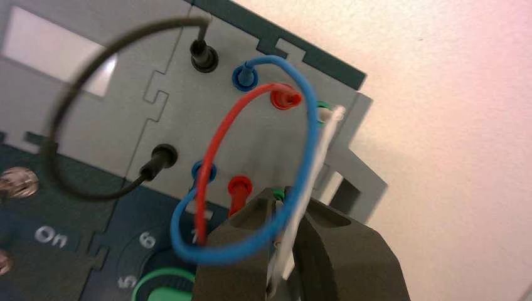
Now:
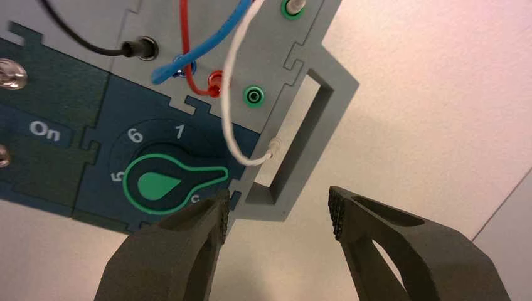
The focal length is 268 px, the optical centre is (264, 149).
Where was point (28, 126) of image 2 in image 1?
[33, 233]
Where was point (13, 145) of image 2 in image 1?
[15, 251]
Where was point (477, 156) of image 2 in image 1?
[506, 232]
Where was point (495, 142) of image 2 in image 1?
[525, 217]
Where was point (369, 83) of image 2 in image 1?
[389, 160]
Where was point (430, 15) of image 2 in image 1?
[450, 93]
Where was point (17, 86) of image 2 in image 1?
[27, 194]
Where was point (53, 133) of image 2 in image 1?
[59, 239]
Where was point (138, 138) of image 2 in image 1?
[150, 243]
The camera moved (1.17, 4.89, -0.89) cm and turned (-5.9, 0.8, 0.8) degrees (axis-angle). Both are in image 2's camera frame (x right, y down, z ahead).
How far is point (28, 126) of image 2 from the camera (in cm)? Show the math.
Match in image 1: (33, 233)
Lens distortion: small
With the camera's turn undone = (33, 233) rotated by (5.9, -0.8, -0.8) degrees = (34, 208)
Disparity in y = 208 - 126 = 82 px
Pixels from centre = 208 - 149 = 59 px
Depth = (focal length × move down - pixels from centre × move ahead) / disparity = (268 × 4.89 - 59 × (-0.89)) / 82 = (1310.52 - (-52.51)) / 82 = 1363.03 / 82 = 16.6 cm
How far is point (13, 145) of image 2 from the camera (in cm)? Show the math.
Match in image 1: (15, 251)
Lens distortion: small
With the camera's turn undone = (15, 251) rotated by (5.9, -0.8, -0.8) degrees = (18, 225)
Disparity in y = 225 - 145 = 80 px
Pixels from centre = 225 - 149 = 76 px
Depth = (focal length × move down - pixels from centre × move ahead) / disparity = (268 × 4.89 - 76 × (-0.89)) / 80 = (1310.52 - (-67.64)) / 80 = 1378.16 / 80 = 17.2 cm
